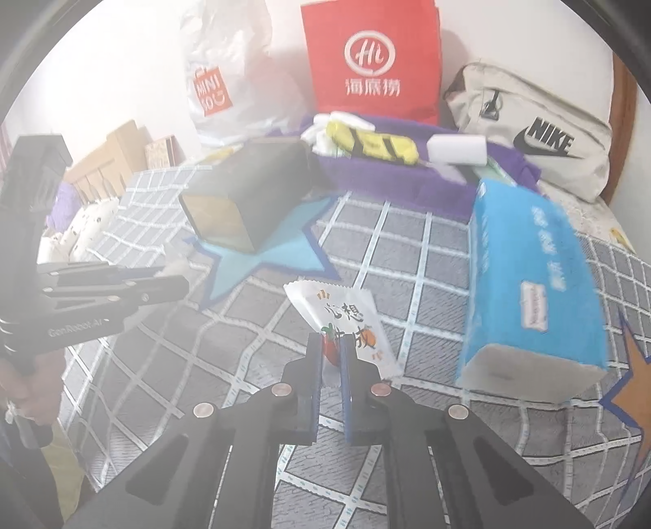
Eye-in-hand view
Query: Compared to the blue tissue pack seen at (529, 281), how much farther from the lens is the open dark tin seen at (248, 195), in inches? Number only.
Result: 3
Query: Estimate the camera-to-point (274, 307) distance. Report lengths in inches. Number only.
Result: 7
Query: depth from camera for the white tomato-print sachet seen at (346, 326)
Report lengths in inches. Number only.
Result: 5
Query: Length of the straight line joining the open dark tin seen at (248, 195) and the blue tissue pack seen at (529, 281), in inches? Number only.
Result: 8
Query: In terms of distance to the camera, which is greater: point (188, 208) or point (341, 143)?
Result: point (341, 143)
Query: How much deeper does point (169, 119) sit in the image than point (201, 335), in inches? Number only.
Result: 17
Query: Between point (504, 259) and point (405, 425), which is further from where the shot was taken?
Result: point (504, 259)
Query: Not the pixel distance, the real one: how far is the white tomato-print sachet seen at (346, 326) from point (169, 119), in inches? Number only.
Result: 35
